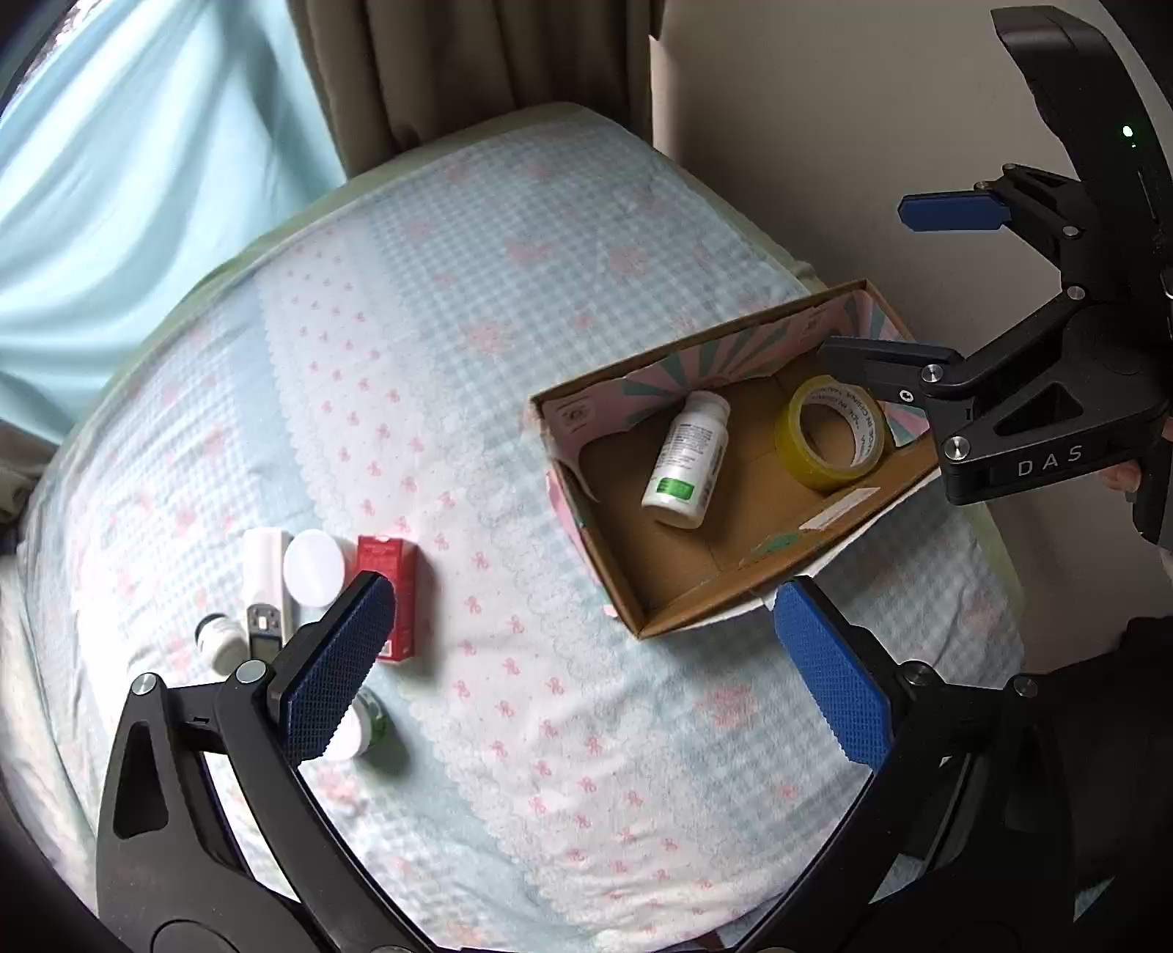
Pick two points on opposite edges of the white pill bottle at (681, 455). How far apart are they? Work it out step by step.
Real size ≈ 4.9 cm
Edge pixels: (661, 448), (720, 470)
Size in the image = sqrt((720 - 661)^2 + (470 - 448)^2) = 63 px
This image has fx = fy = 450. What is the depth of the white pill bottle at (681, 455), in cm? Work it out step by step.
Depth = focal length * real size / size in the image = 450 * 4.9 / 63 = 35.0 cm
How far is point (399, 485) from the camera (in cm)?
38.9
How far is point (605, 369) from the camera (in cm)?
30.8
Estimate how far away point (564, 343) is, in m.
0.43
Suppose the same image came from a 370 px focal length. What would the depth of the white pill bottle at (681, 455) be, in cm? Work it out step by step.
Depth = focal length * real size / size in the image = 370 * 4.9 / 63 = 28.8 cm
